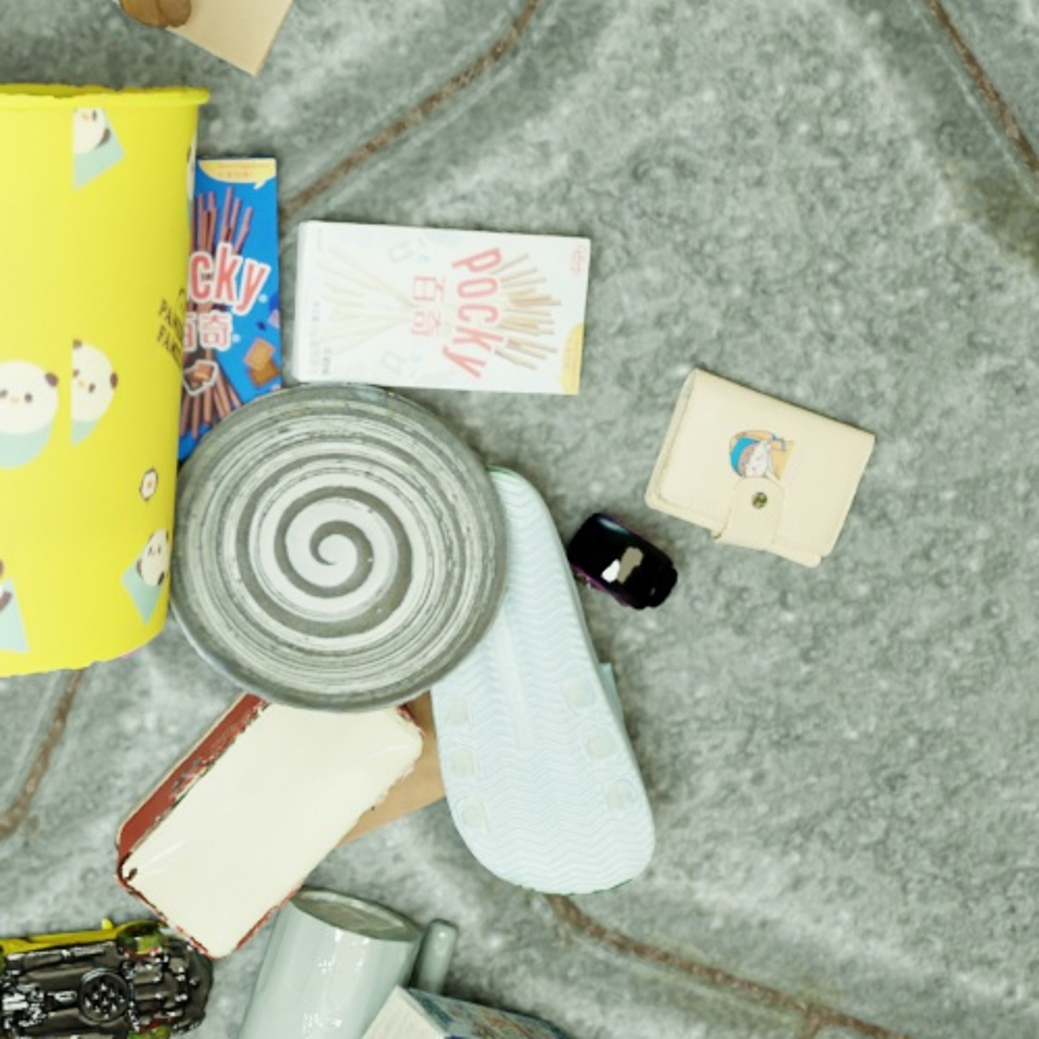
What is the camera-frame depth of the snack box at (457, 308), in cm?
102.1
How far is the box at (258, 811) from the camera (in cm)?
100.6
